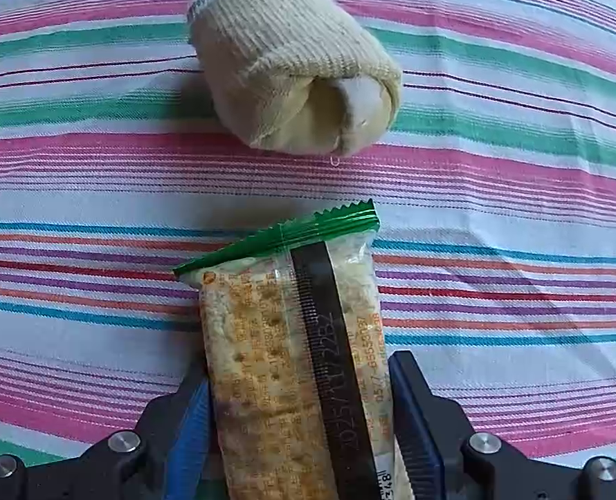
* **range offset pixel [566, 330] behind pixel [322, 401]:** 32 millimeters.
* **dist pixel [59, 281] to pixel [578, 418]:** 185 millimeters.
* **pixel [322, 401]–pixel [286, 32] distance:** 103 millimeters.
